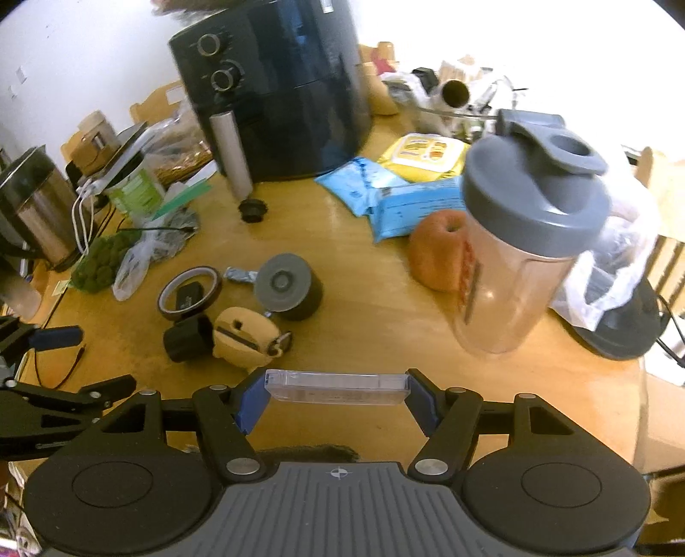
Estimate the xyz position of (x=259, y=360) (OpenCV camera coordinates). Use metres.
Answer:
(-0.070, 0.055, 0.272)

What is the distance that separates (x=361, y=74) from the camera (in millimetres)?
424

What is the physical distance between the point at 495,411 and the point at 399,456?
6.77 inches

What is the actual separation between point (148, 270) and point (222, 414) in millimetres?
425

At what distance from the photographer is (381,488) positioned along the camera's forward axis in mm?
52

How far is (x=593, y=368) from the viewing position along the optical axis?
0.23m

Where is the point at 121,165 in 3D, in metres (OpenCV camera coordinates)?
(-0.354, -0.214, 0.400)

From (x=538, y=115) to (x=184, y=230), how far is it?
454mm

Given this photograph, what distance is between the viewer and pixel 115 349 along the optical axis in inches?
13.53

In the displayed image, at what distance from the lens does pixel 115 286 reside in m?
0.39

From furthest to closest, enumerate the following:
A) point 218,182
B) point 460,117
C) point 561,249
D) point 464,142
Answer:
1. point 218,182
2. point 464,142
3. point 460,117
4. point 561,249

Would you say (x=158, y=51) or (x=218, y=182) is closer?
(x=218, y=182)

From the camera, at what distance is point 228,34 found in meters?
0.27

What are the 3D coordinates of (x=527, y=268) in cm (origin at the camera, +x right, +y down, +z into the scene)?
(10.3, -1.6, 15.4)

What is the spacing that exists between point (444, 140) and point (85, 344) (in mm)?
584

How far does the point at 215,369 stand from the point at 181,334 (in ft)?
0.17

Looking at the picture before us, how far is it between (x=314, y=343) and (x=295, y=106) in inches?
11.85

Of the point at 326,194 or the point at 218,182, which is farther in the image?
the point at 218,182

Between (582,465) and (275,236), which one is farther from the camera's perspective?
(275,236)

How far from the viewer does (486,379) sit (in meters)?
0.25

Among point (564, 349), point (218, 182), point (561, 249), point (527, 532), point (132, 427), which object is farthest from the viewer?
point (218, 182)

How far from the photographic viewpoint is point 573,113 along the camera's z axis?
1.224 ft

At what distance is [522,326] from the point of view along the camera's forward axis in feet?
0.68
